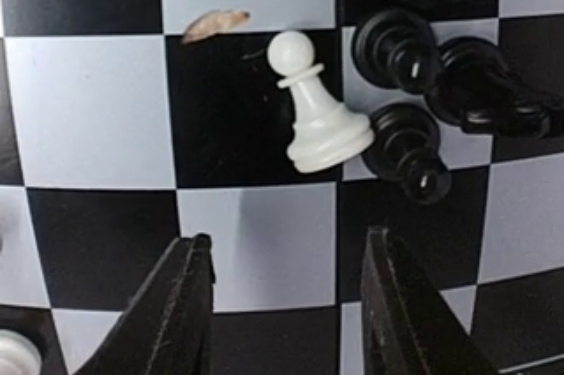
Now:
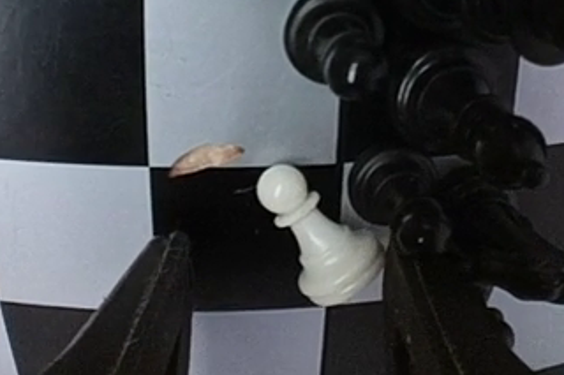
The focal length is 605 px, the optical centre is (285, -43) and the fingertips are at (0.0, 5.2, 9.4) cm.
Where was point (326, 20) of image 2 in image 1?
out of view
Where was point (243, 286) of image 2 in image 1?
[256, 159]
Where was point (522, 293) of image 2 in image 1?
[513, 129]
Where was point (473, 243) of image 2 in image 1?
[465, 101]
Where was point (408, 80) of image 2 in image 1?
out of view
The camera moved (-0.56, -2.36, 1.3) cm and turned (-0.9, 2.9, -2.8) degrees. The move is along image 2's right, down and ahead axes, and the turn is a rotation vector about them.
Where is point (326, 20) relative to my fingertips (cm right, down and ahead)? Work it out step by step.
In image 1: out of view, so can't triangulate
Depth by eye ≈ 8.7 cm
Right of the camera = (x - centre x) · depth / focal length = (326 - 285) · 8.7 / 605 = 0.6 cm
Down from the camera = (y - centre y) · depth / focal length = (20 - (-43)) · 8.7 / 605 = 0.9 cm
From the fingertips = (right, down, depth) - fingertips = (0.6, 0.9, 8.7) - (0.0, 5.2, 9.4) = (0.6, -4.3, -0.7) cm
Between the fingers? no
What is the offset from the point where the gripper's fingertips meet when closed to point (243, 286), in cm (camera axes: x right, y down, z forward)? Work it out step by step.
In image 1: (256, 159)
Lens distortion: too large to triangulate
Depth by eye ≈ 9.9 cm
Right of the camera ≈ -0.8 cm
Down from the camera ≈ 6.0 cm
From the fingertips = (right, down, depth) - fingertips = (-0.8, 6.0, 9.9) - (0.0, 5.2, 9.4) = (-0.8, 0.8, 0.5) cm
Between the fingers? maybe
